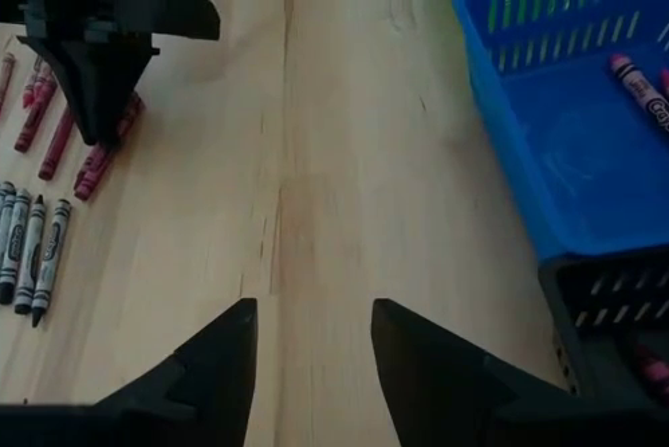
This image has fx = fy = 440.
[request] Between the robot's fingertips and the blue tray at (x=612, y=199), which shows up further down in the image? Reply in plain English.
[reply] In the image, the robot's fingertips appear further down.
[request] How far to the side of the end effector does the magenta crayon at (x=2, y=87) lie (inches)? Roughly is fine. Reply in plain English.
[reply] 11 inches left, more or less.
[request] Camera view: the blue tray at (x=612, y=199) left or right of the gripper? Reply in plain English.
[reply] Pretty sure it's right.
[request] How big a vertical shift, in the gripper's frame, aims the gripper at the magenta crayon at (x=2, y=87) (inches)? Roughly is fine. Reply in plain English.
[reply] Shift 2 inches up to line up.
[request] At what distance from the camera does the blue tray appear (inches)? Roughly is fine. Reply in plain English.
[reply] Maybe 8 inches.
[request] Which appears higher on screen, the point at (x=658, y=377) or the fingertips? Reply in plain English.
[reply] In the picture, the fingertips appear higher than the point at (x=658, y=377).
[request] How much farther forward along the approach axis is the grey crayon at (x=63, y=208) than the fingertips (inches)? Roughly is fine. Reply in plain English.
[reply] Close to 7 inches.
